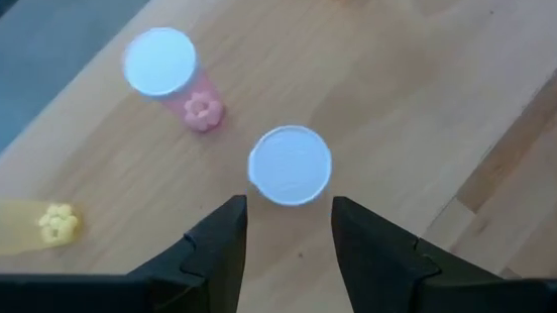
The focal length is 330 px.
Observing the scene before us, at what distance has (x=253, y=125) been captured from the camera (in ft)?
0.56

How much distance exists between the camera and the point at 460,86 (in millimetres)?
170

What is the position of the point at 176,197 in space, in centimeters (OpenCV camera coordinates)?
(-5.3, 2.1, 16.7)

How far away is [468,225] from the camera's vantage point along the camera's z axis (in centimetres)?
29.8

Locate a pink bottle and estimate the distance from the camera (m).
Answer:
[175,77], 0.113 m

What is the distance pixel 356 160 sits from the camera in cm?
16.6

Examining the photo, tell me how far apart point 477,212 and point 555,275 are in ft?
0.26

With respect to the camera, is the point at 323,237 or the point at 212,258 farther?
the point at 323,237

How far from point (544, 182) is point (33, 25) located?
138.5 cm

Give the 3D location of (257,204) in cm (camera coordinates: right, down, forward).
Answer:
(-1.1, 2.4, 16.5)

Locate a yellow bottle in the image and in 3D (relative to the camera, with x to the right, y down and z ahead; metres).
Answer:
[1,226], at (-0.105, 0.027, 0.118)

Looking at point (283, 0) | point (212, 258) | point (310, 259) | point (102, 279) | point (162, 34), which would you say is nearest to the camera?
point (102, 279)

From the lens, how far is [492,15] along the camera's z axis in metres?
0.18

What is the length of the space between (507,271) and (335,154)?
0.23 meters

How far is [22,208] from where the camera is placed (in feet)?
0.45

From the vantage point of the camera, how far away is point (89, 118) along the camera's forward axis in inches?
6.96

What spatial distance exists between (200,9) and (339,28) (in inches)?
3.13

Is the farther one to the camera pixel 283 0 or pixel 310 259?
pixel 283 0

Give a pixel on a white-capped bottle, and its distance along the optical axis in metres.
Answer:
[290,165], 0.107 metres

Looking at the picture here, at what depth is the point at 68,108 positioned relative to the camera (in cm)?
17.9
